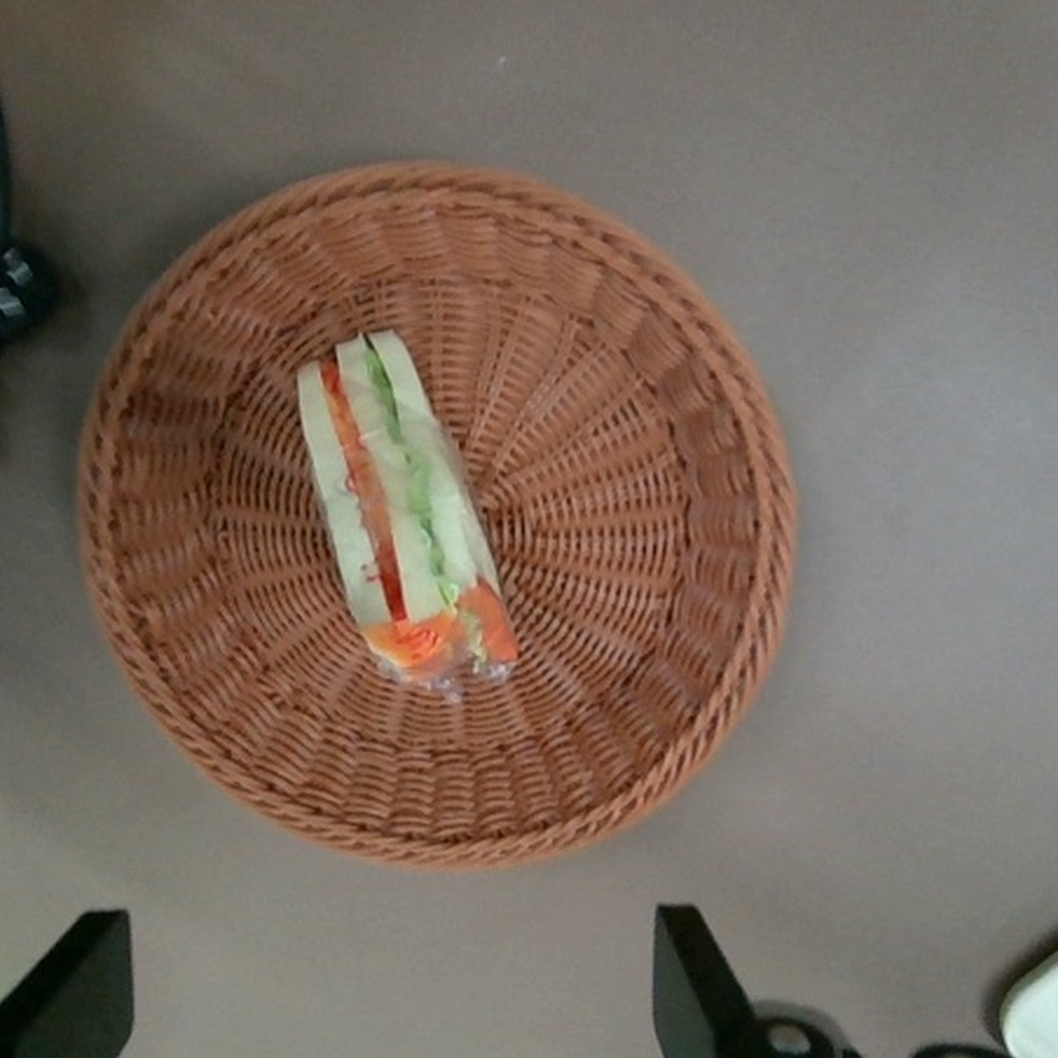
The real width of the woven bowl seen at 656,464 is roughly 291 mm.
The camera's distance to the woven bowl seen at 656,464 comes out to 397 mm.
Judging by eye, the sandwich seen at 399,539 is 345 mm from the camera.
